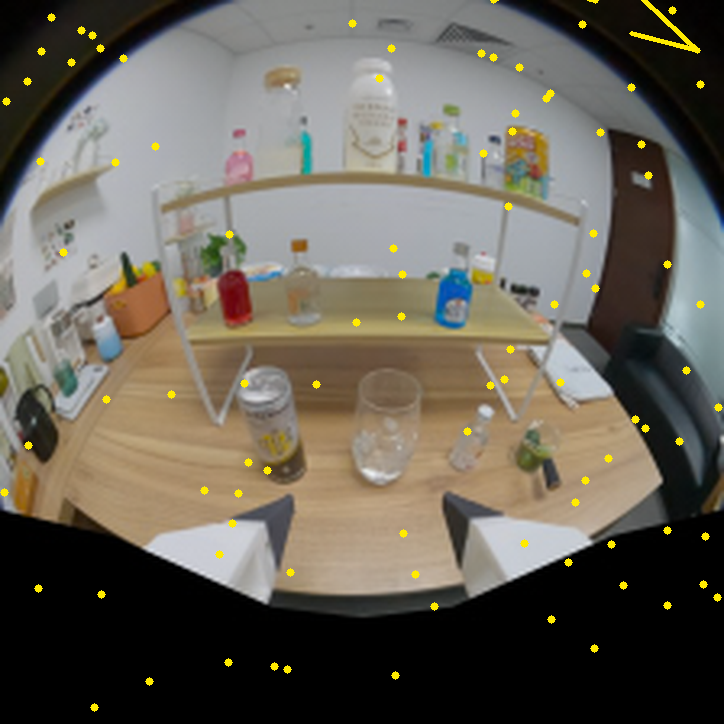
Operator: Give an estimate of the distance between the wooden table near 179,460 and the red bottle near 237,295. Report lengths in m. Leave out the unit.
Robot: 0.252
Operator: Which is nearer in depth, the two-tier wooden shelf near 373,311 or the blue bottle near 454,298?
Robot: blue bottle
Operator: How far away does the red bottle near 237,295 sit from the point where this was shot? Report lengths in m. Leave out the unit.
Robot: 0.297
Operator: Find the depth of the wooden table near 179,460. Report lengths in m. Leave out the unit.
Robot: 0.329
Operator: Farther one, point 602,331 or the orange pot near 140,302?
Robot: point 602,331
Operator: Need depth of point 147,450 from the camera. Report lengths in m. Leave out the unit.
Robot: 0.331
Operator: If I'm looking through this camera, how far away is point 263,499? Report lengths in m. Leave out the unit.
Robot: 0.301
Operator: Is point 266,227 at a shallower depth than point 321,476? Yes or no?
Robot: No
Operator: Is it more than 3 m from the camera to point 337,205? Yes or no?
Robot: No
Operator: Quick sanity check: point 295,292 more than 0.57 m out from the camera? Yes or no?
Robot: No
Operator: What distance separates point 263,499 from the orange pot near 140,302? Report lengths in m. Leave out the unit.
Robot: 0.648
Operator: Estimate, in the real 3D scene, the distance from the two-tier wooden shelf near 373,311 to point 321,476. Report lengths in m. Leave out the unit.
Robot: 0.219
